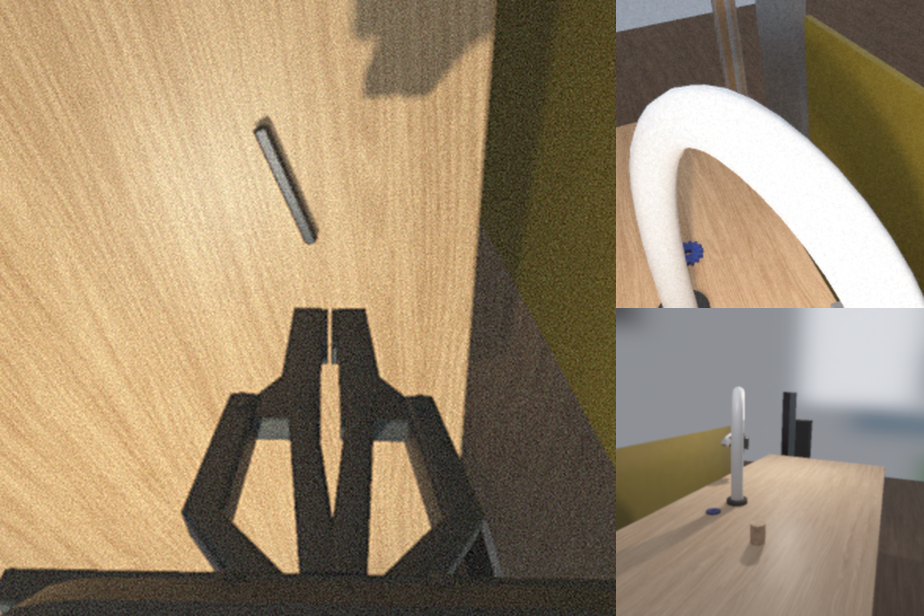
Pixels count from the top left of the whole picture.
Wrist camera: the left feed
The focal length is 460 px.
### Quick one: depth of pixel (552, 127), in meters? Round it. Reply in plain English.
The range from the camera to pixel (552, 127) is 0.78 m.

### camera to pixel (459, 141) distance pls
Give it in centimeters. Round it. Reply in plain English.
The distance from the camera to pixel (459, 141) is 20 cm.

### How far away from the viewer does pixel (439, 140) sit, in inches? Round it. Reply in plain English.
Seen from the camera, pixel (439, 140) lies at a depth of 8 in.

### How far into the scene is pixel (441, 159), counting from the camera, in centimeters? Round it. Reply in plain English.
In this image, the depth of pixel (441, 159) is roughly 21 cm.

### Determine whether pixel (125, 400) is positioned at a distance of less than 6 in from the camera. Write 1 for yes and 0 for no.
0

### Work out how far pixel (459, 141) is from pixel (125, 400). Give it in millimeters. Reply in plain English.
The estimated distance from pixel (125, 400) to pixel (459, 141) is 267 mm.

